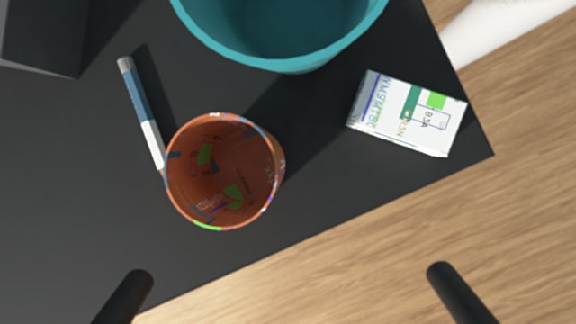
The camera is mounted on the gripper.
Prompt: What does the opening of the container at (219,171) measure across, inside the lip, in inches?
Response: 2

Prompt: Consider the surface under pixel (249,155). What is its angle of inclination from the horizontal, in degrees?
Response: 0

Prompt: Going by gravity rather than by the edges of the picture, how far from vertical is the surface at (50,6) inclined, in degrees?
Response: 0

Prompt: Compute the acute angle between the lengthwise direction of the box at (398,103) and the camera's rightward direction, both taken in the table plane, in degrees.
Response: 20

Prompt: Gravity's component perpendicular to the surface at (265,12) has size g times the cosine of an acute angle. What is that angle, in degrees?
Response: 0

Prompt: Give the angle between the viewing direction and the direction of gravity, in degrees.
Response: 6

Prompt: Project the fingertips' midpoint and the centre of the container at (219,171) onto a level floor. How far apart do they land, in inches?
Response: 2

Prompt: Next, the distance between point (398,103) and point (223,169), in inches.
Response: 4

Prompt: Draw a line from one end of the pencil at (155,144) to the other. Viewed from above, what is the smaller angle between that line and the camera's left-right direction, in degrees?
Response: 70

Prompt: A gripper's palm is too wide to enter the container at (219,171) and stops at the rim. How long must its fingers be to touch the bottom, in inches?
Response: 2

